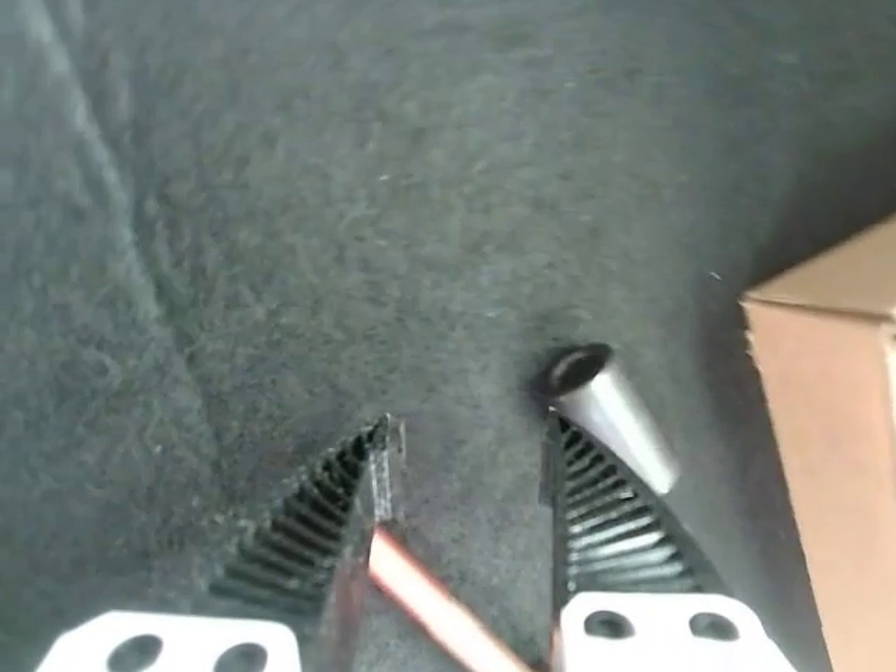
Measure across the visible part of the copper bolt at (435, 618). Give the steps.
Real span ~ 1.1 cm
Opposite edges: (424, 631), (455, 599)
Span in the image = sqrt((455 - 424)**2 + (631 - 599)**2) = 45 px
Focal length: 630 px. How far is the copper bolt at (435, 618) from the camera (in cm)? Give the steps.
Depth = focal length * real span / span in the image = 630 * 1.1 / 45 = 15.4 cm
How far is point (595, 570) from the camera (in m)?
0.087
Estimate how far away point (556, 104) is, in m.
0.152
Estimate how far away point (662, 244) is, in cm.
16.7
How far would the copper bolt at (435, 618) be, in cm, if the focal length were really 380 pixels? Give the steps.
Depth = focal length * real span / span in the image = 380 * 1.1 / 45 = 9.3 cm
